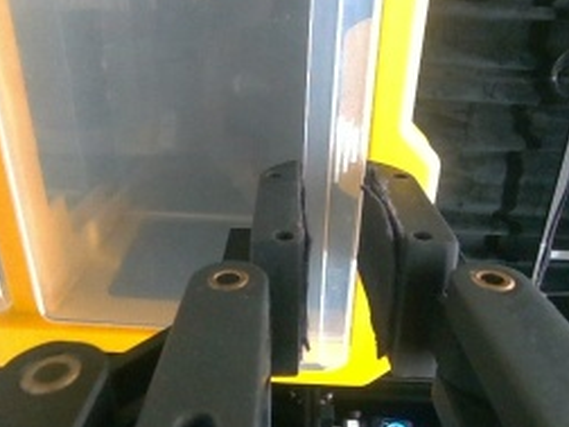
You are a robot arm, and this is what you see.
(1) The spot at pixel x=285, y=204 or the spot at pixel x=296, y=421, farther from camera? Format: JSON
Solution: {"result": "spot at pixel x=296, y=421"}
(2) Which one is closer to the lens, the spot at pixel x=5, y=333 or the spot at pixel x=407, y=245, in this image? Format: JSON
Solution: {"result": "spot at pixel x=407, y=245"}
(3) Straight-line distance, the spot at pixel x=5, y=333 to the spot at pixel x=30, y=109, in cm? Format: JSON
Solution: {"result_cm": 6.2}
